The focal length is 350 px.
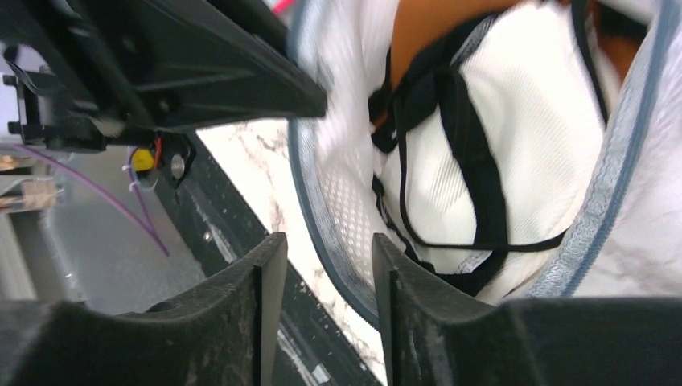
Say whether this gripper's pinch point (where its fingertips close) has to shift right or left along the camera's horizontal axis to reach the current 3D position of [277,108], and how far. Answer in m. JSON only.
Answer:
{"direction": "left", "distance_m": 0.022}

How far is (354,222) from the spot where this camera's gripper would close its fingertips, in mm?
16

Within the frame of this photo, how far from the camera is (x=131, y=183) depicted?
1.731ft

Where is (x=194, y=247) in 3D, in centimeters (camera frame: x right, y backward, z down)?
(-19.0, -44.3, 6.6)

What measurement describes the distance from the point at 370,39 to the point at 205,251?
35.0cm

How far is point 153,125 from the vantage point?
156mm

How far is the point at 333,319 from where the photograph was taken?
12.61 inches

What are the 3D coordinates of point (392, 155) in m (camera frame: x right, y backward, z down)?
(0.029, -0.203, -0.023)

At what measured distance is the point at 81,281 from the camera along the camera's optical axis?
70.4 cm

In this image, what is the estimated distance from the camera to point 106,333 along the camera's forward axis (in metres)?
0.043

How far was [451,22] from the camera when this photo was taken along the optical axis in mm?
171

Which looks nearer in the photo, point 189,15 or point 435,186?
point 189,15

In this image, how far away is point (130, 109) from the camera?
150mm

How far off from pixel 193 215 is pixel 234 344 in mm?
391

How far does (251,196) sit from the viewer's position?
1.225 feet

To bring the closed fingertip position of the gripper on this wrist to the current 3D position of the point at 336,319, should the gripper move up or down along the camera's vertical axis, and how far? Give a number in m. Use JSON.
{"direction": "down", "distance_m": 0.094}

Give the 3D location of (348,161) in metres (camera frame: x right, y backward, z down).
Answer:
(0.002, -0.165, -0.016)

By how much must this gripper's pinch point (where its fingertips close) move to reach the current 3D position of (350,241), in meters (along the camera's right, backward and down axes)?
(0.010, -0.008, 0.002)

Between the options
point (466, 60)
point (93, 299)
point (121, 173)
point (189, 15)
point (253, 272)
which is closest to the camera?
point (253, 272)

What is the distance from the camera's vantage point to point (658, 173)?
0.180 meters

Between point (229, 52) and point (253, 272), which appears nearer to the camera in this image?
point (253, 272)

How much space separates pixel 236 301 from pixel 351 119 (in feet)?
0.339

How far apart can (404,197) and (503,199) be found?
0.051 metres

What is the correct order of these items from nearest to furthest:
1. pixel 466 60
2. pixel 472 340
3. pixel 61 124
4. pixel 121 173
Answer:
1. pixel 472 340
2. pixel 466 60
3. pixel 61 124
4. pixel 121 173

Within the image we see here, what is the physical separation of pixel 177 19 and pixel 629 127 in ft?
0.506

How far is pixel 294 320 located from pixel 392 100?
248 millimetres

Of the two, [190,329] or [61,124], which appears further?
[61,124]
